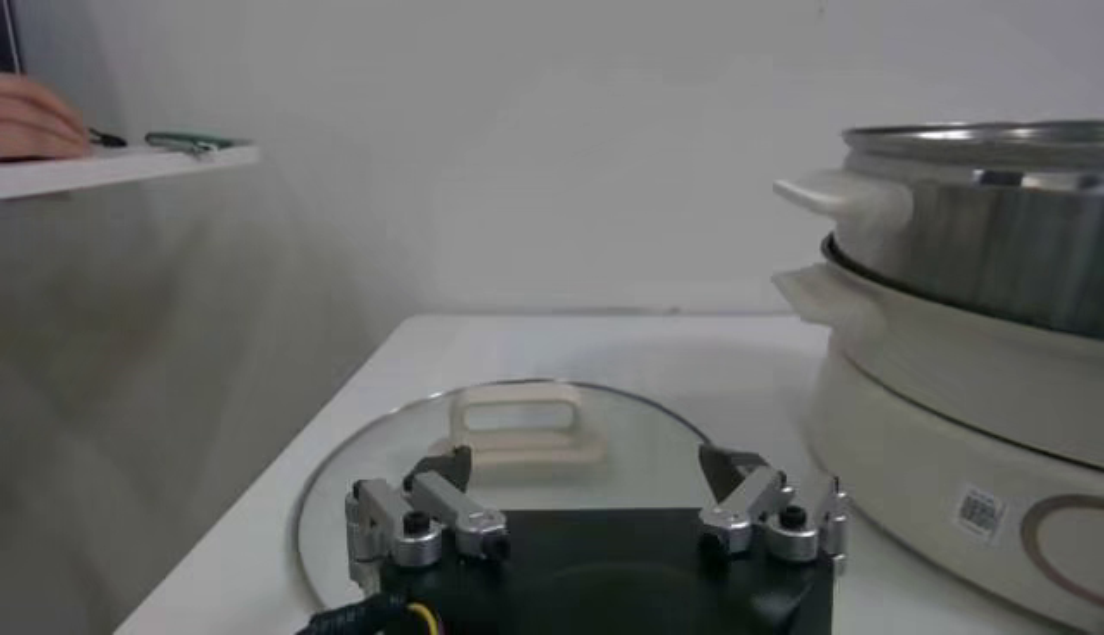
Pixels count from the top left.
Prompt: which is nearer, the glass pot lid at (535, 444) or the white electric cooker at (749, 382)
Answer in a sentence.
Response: Depth-wise, of the glass pot lid at (535, 444) and the white electric cooker at (749, 382), the nearer is the glass pot lid.

